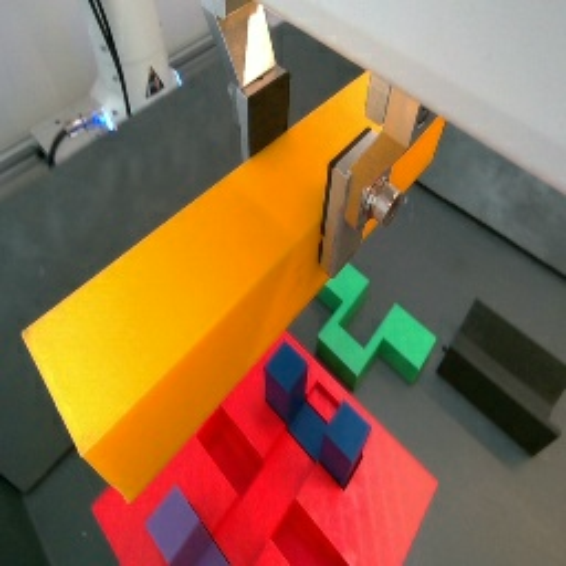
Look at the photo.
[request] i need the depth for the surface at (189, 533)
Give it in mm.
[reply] ~258 millimeters.
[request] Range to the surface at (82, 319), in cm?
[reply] ~11.0 centimeters.
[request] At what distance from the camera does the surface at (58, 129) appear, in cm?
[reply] ~69.2 centimeters.
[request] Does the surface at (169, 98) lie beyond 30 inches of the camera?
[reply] No.
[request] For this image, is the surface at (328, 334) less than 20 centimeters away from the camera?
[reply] No.
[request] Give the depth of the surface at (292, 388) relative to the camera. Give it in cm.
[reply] ~31.6 centimeters.
